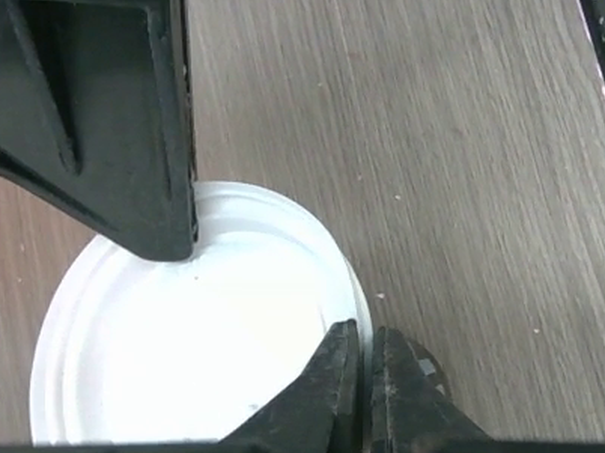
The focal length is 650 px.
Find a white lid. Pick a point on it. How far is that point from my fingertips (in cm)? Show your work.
Where the fingertips would meet: pixel (363, 338), depth: about 14.9 cm
White lid: pixel (176, 342), depth: about 16.6 cm
Forward = object depth - fingertip depth = 16.6 - 14.9 = 1.7 cm
Right of the fingertips: about -4.8 cm
Down from the fingertips: about 0.3 cm
Distance = sqrt(forward^2 + right^2 + down^2) = sqrt(1.7^2 + (-4.8)^2 + 0.3^2) = 5.1 cm
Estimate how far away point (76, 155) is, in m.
0.13
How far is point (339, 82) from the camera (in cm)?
34.2
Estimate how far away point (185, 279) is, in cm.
16.5
